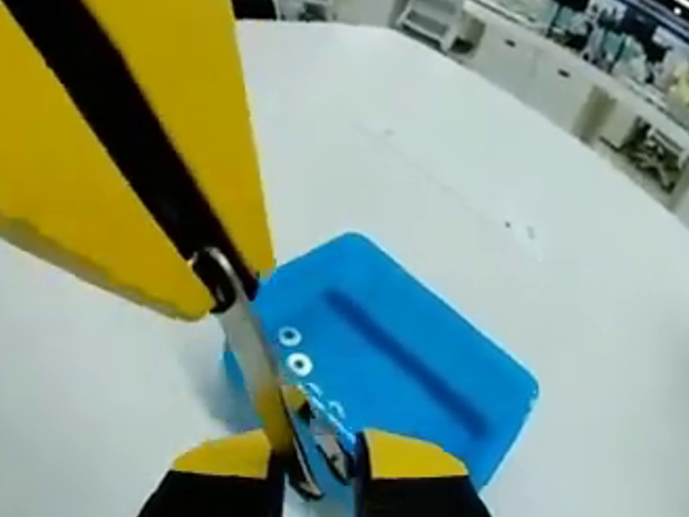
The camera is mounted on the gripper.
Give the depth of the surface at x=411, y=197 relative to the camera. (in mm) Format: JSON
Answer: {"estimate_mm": 470}
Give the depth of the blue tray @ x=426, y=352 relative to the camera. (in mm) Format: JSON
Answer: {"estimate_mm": 301}
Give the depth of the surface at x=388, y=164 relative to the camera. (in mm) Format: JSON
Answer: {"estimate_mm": 508}
